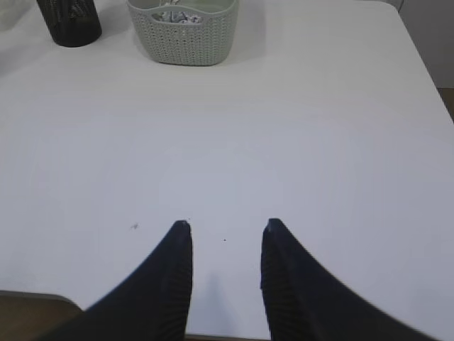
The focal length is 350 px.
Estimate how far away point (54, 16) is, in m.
0.518
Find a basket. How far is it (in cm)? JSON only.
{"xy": [202, 44], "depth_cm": 49.0}
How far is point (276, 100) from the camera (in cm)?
48.4
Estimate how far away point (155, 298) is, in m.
0.073
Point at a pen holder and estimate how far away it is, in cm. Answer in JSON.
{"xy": [73, 24], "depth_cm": 52.9}
